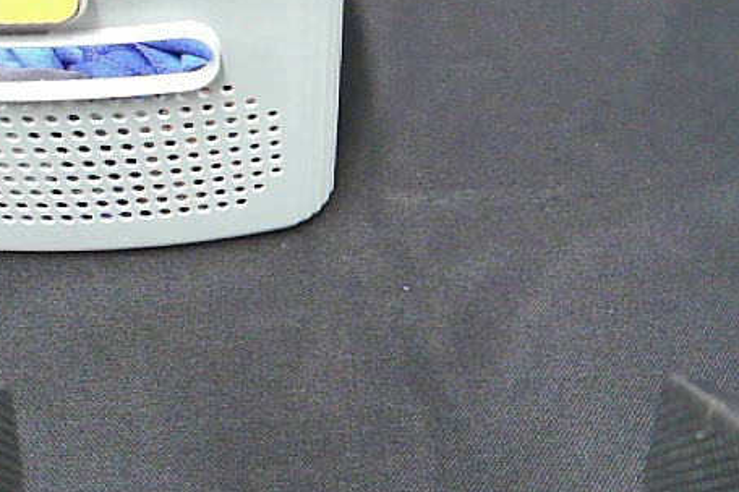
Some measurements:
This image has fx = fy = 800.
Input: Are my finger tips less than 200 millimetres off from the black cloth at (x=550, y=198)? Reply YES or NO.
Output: NO
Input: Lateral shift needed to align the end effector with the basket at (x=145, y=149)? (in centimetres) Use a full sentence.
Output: With respect to the gripper tips, the lateral displacement of the basket at (x=145, y=149) is 9.0 centimetres left.
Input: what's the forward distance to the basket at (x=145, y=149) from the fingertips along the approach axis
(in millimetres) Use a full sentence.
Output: The gripper's remaining advance to be level with the basket at (x=145, y=149) is 282 millimetres.
